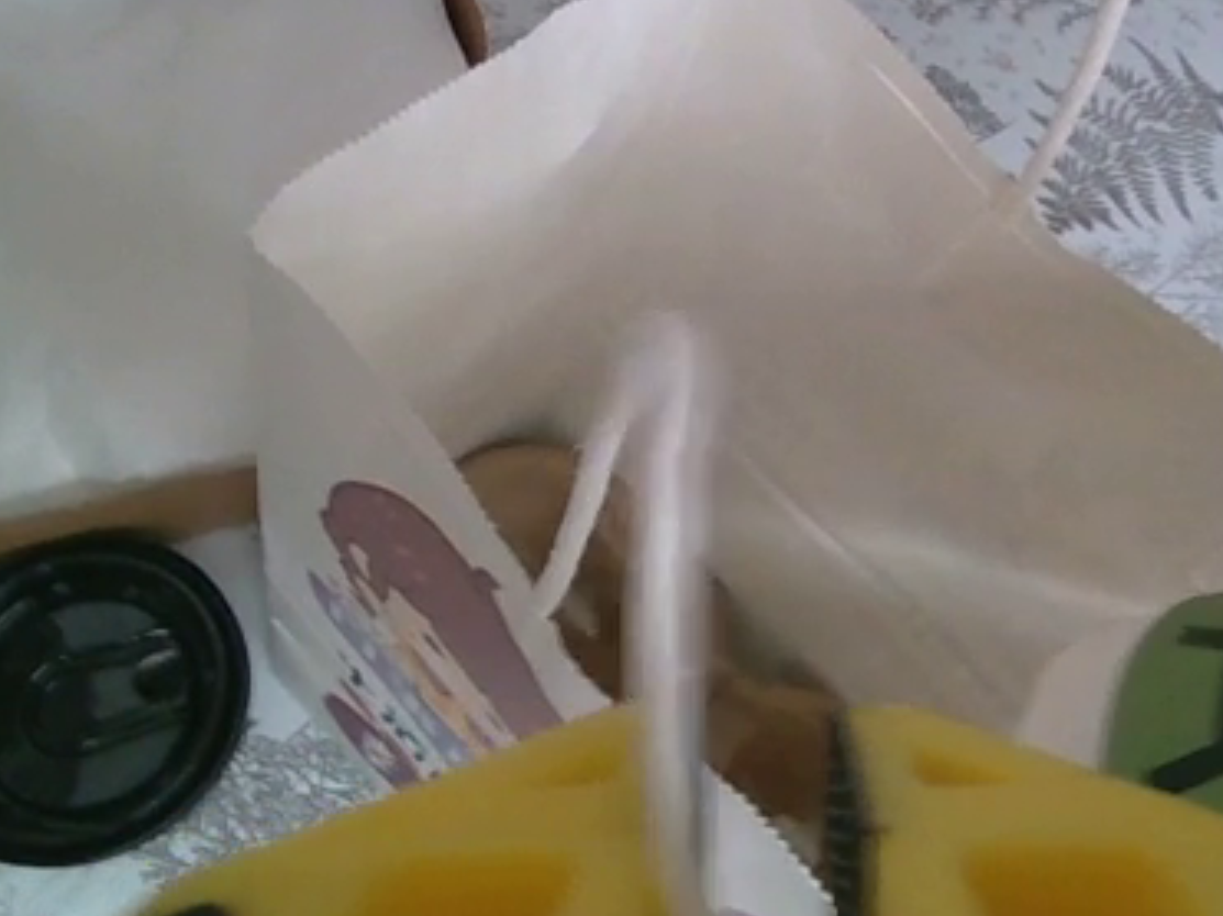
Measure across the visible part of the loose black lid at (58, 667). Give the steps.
Physical span ≈ 9.1 cm
Edges: (19, 548), (120, 851)
Apparent span = √((120 − 19)² + (851 − 548)²) = 319 px
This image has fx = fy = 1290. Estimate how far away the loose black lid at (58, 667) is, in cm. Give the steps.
Depth = focal length × physical span ÷ apparent span = 1290 × 9.1 ÷ 319 = 36.8 cm
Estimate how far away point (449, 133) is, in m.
0.209
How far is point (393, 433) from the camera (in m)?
0.176
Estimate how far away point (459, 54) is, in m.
0.487
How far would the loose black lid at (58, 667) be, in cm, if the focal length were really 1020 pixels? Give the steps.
Depth = focal length × physical span ÷ apparent span = 1020 × 9.1 ÷ 319 = 29.1 cm
